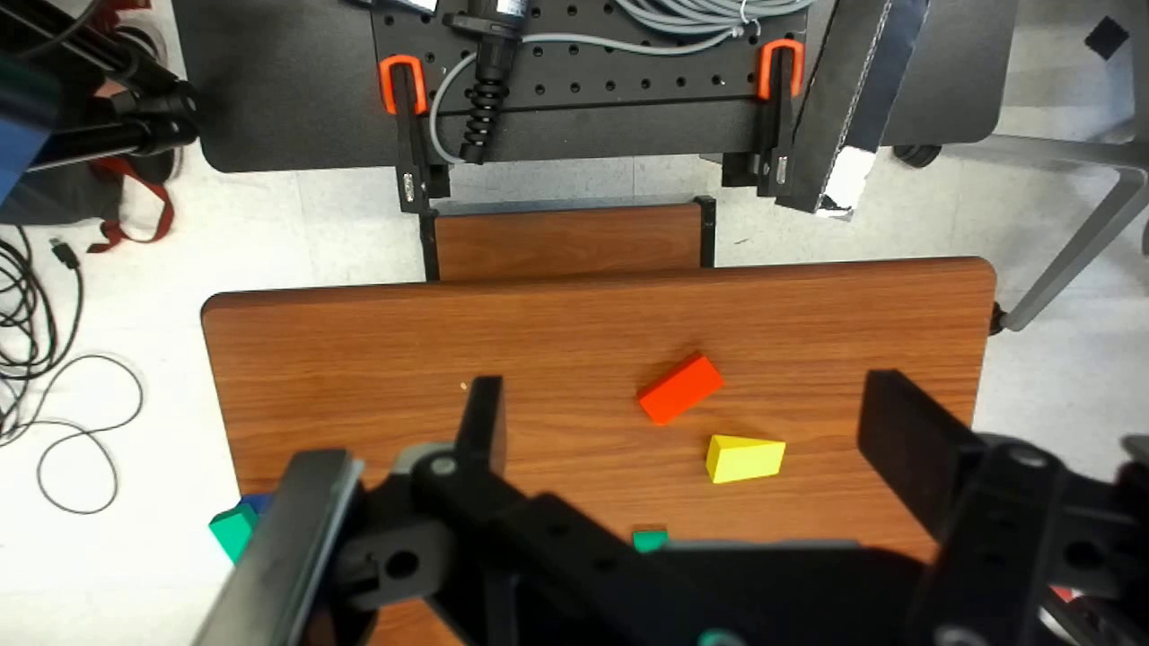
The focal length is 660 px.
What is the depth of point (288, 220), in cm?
125.7
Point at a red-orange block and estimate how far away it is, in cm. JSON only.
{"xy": [688, 384], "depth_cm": 50.0}
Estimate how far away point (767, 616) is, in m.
0.083
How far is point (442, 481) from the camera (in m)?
0.109
